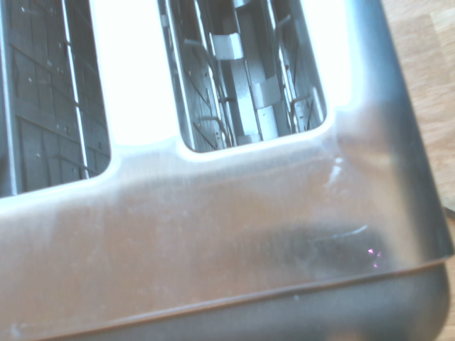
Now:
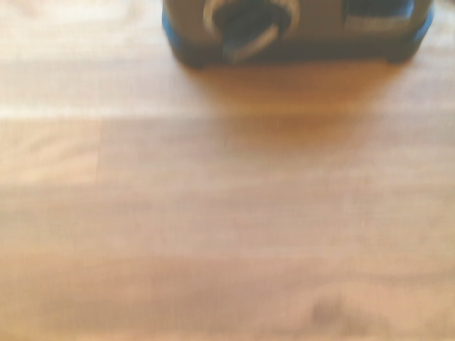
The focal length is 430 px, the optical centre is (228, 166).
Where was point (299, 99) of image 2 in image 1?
out of view
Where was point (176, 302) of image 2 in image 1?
out of view
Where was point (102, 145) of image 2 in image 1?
out of view
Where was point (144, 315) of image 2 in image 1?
out of view
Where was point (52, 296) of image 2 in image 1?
out of view
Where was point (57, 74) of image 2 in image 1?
out of view
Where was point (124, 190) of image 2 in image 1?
out of view
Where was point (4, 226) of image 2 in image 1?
out of view
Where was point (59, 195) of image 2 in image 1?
out of view
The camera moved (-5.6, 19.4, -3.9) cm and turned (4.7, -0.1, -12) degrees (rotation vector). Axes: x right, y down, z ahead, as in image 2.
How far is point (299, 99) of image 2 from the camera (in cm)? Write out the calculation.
Match in image 1: out of view, so can't triangulate
Depth ~ 31.1 cm
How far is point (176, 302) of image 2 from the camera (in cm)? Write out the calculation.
Match in image 1: out of view, so can't triangulate
Depth ~ 27.7 cm
